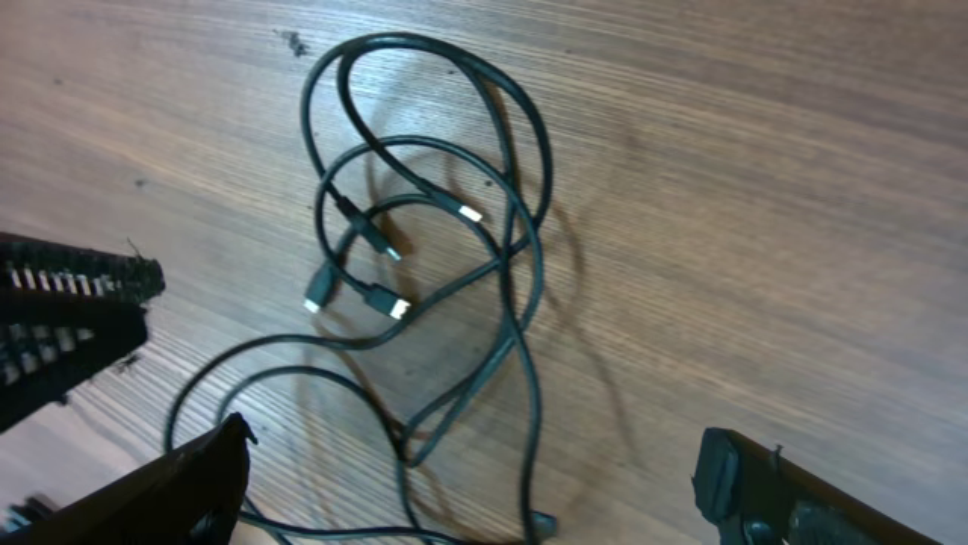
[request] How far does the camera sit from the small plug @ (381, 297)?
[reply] 31.6 cm
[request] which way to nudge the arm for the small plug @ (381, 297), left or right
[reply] Left
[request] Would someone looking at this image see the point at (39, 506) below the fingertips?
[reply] Yes
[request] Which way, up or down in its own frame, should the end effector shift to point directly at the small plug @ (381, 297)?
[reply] Down
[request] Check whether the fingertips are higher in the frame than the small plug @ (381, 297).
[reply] No
